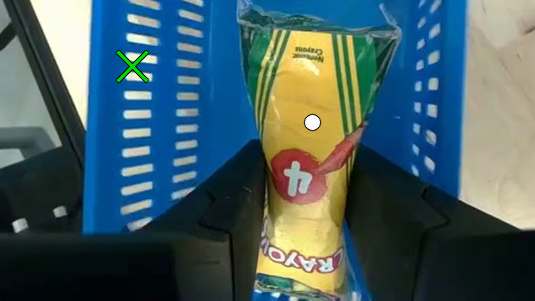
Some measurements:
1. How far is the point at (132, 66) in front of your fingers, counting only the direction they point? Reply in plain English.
In the pointing direction, the distance still to close between the jaws and the point at (132, 66) is 2.8 cm.
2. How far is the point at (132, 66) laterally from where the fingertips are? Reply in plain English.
The off-center distance of the point at (132, 66) from the gripper centerline is 6.1 cm to the left.
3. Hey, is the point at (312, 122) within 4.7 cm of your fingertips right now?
Yes.
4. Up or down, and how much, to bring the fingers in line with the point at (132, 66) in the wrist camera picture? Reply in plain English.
The gripper's vertical error to the point at (132, 66), expressed in its own frame, is 2.1 cm up.
